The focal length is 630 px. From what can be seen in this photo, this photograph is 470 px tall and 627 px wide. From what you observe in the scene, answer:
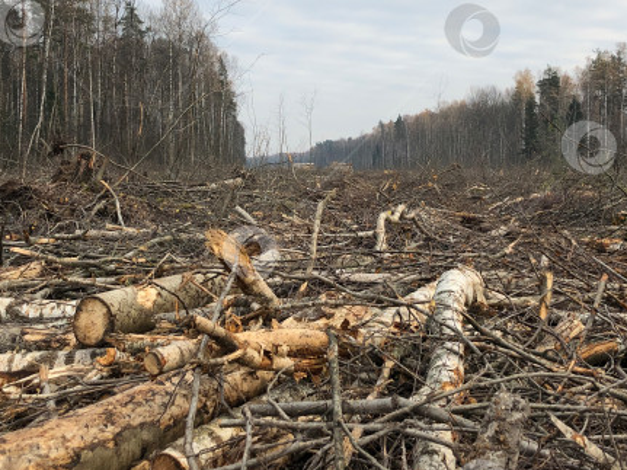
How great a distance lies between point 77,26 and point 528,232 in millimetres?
32482

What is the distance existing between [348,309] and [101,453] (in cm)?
182

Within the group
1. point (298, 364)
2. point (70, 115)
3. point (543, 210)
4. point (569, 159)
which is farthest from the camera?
point (70, 115)

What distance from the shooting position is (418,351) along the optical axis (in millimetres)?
3582

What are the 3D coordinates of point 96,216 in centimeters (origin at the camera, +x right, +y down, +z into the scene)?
(-293, -28, 868)

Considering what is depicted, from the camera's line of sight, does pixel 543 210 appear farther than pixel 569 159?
No

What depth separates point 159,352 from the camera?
10.1 ft

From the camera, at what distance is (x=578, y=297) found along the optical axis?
14.2 ft

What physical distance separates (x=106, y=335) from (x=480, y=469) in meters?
2.32

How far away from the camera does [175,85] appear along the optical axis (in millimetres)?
35484

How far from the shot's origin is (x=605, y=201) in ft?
31.0

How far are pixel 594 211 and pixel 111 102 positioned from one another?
32.2m

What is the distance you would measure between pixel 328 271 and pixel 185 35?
3422cm

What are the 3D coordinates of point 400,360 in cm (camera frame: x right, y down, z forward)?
(49, 68, 358)

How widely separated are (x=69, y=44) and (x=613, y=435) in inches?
1409

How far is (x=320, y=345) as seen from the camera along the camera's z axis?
3.47 metres

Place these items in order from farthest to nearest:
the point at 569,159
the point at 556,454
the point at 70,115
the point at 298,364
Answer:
the point at 70,115, the point at 569,159, the point at 298,364, the point at 556,454

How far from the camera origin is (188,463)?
2555 millimetres

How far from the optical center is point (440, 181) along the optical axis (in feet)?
53.5

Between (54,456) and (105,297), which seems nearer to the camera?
(54,456)

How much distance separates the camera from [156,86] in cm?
3485

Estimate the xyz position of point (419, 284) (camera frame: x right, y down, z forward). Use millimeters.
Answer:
(863, 387, 5152)

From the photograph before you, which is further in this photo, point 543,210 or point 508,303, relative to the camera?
point 543,210
